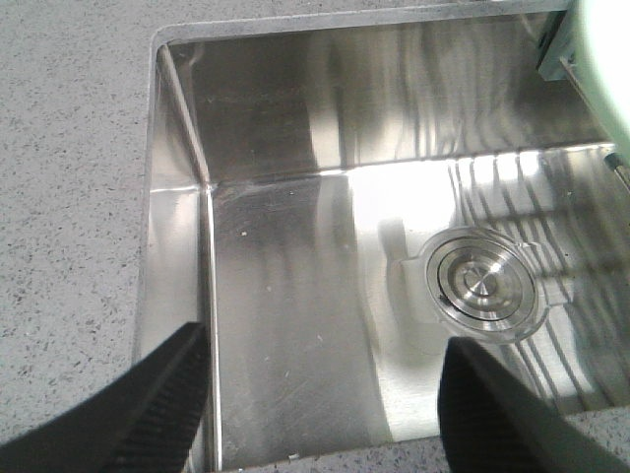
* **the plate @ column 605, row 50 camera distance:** 0.194 m.
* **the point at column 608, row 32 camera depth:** 0.199 m.
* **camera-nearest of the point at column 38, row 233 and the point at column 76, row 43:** The point at column 38, row 233.
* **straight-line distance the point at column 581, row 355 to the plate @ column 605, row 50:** 0.370 m.
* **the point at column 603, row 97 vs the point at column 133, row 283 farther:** The point at column 133, row 283.
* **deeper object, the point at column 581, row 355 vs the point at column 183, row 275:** The point at column 581, row 355.
